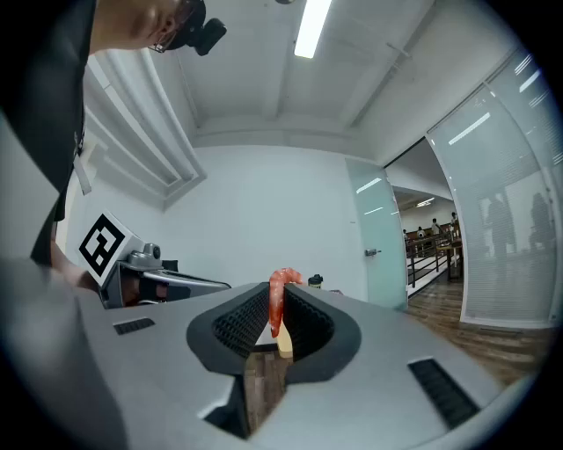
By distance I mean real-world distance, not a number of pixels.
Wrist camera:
How distant is point (193, 127) from point (177, 169)? Reply in plain English.
~1.03 m
How distant is point (314, 250) from the orange-pink shrimp at pixel (279, 303)? Reply in plain English.
~1.38 m
How distant is point (244, 189) from point (303, 265)? Reply in plain English.
~1.07 m
How distant is point (274, 244) from point (324, 242)? Reply in plain English.
~0.56 m
Point (314, 250) vs the orange-pink shrimp at pixel (279, 303), which is nearer the lens? Reply in plain English.
The orange-pink shrimp at pixel (279, 303) is closest.
Now determine: point (193, 127) or point (303, 265), which is farther from the camera? Reply in plain English.
Looks like point (193, 127).
Give me the range from the camera to point (274, 244). Reply in plain English.
1.37 m, roughly.
